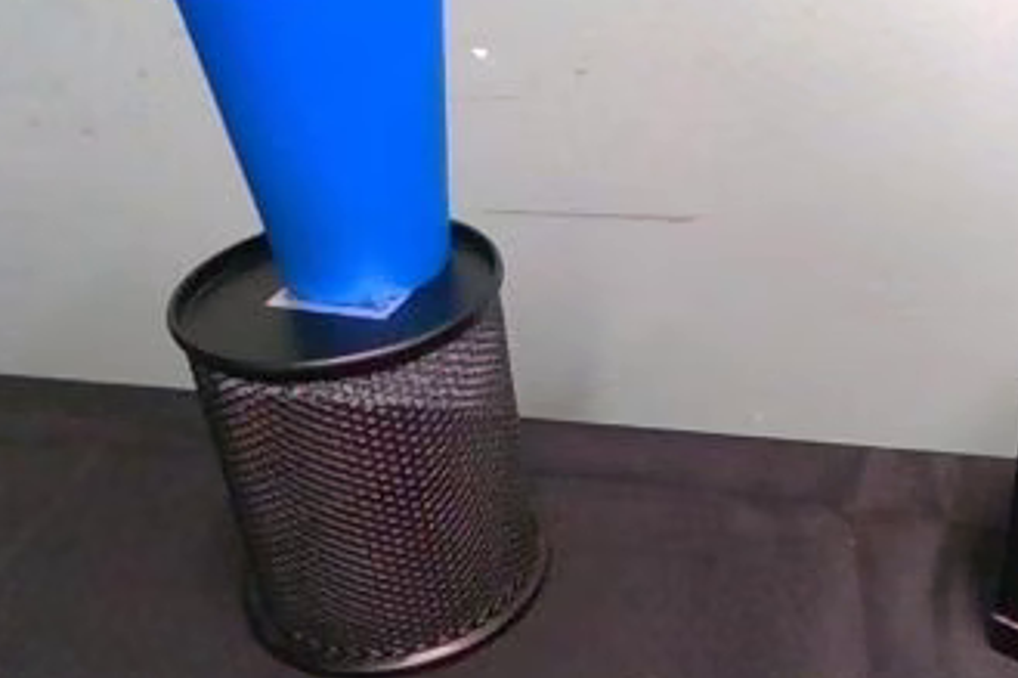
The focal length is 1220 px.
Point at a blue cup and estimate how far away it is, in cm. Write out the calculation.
Pixel: (314, 20)
Edges: (225, 116), (445, 109)
Size in the image = sqrt((445 - 225)^2 + (116 - 109)^2) = 220 px
True size: about 5.0 cm
Depth = focal length * true size / size in the image = 1220 * 5.0 / 220 = 27.7 cm
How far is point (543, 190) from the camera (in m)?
0.668
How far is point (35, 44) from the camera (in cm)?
70.2
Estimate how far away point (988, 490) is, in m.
0.373
